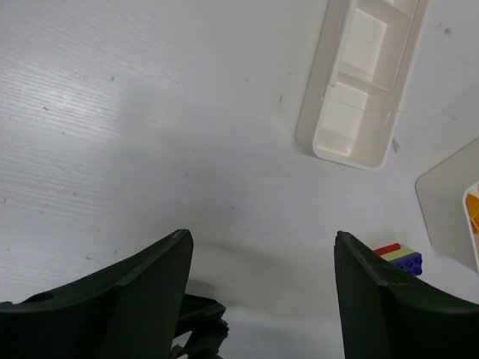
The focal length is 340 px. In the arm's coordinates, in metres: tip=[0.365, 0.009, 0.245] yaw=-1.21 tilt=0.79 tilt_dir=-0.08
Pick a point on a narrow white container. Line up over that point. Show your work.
Narrow white container: at (370, 33)
Going straight down, the gripper lands at: (181, 179)
Gap right in the image ≈ 0.228 m
Gap up in the image ≈ 0.170 m
Image right, in the arm's axes = (cos(yaw), sin(yaw)) = (cos(-1.21), sin(-1.21)) = (0.353, -0.936)
Image up, in the arm's axes = (-sin(yaw), cos(yaw)) = (0.936, 0.353)
Move = gap right · image right + gap up · image up = 0.228 · (0.353, -0.936) + 0.170 · (0.936, 0.353) = (0.240, -0.153) m
Target = tip + move = (0.365, 0.009) + (0.240, -0.153) = (0.605, -0.144) m
Length of the move = √(0.240² + (-0.153)²) = 0.285 m
Lined up before moving (within 0.02 m)? 0.285 ≥ 0.02, so no
